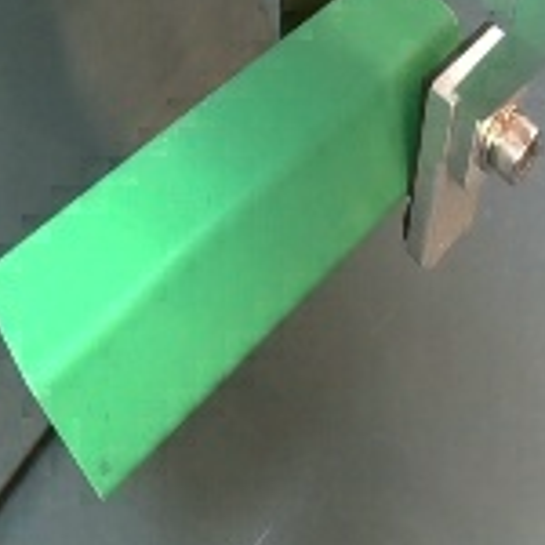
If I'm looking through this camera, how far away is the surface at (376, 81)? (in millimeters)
From the lens, the surface at (376, 81) is about 131 mm away.

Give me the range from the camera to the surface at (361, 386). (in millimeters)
The depth of the surface at (361, 386) is 189 mm.

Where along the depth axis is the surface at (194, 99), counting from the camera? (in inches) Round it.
The distance from the camera to the surface at (194, 99) is 8 in.

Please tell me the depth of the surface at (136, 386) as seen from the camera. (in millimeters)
The depth of the surface at (136, 386) is 117 mm.

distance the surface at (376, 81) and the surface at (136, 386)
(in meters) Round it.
As the crow flies, the surface at (376, 81) to the surface at (136, 386) is 0.07 m.

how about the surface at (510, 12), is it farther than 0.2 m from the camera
no

